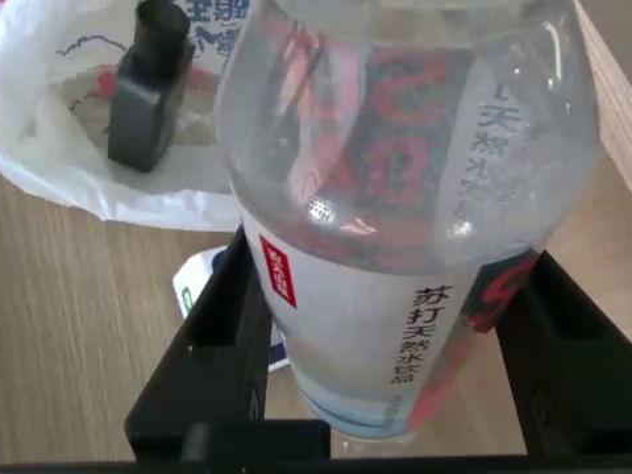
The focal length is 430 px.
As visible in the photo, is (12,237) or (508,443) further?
(508,443)

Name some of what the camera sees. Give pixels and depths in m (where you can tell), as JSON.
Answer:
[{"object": "shopping bag", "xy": [65, 119]}, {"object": "water bottle", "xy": [406, 211]}, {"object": "dark bottle", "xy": [145, 86], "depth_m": 0.282}]

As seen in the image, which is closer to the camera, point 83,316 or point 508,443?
point 83,316

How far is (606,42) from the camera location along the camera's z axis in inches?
9.06

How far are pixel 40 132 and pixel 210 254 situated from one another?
132mm

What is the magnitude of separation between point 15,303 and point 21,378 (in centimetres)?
5.0

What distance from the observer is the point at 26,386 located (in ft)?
0.91

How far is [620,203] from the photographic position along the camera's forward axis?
35.4cm

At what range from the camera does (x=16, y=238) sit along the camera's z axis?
0.31m

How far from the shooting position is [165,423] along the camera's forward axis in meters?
0.07

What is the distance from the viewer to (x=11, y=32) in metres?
0.25

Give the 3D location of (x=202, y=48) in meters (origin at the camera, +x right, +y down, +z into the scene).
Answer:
(-0.106, -0.177, 0.402)

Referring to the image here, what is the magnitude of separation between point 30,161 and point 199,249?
13.3 cm

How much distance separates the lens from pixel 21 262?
0.31 m

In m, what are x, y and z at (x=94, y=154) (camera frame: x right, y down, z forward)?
(-0.172, -0.064, 0.340)

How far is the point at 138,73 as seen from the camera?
279 mm

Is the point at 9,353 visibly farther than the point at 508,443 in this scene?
No

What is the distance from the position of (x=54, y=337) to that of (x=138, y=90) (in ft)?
0.57
